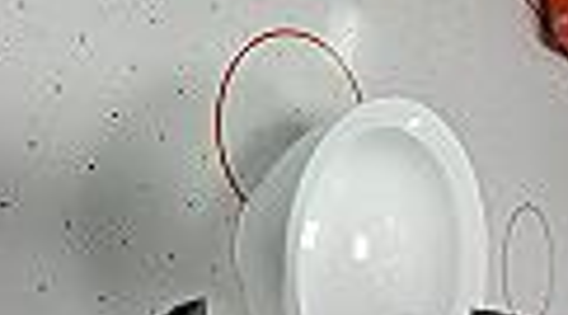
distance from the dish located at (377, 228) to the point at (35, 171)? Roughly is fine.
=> 18 centimetres.
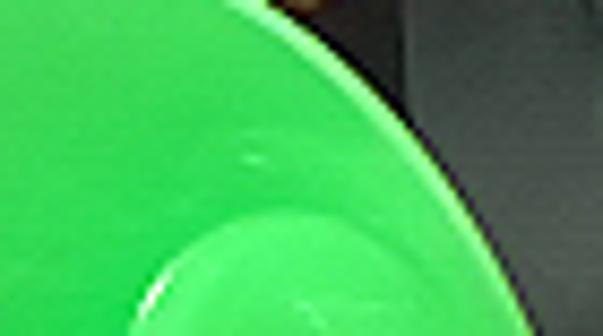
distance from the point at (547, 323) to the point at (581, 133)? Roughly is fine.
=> 12 centimetres.
